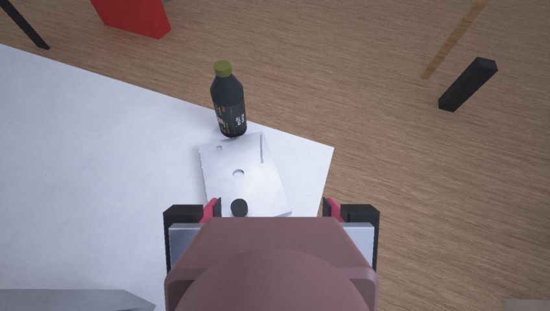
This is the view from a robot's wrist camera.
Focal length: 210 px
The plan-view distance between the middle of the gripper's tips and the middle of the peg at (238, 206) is 9.0 cm.
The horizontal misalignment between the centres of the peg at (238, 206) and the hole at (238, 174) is 7.2 cm.
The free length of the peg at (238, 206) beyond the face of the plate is 2.0 cm.
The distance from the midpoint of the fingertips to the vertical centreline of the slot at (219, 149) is 22.9 cm.
